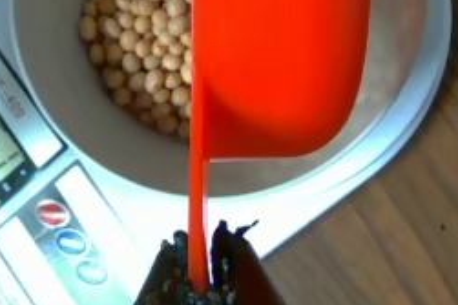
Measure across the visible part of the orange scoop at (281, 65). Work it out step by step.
Actual size ≈ 3.0 cm
Edges: (194, 64), (362, 67)
Size in the image = √((362 - 194)² + (67 - 64)²) = 168 px
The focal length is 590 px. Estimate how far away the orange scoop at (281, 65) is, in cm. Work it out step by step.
Distance = focal length · actual size / size in the image = 590 · 3.0 / 168 = 10.5 cm
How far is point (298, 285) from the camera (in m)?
0.24
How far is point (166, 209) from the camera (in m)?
0.23
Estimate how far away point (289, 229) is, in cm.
21.8
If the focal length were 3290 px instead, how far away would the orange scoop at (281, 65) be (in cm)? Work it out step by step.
Distance = focal length · actual size / size in the image = 3290 · 3.0 / 168 = 58.8 cm
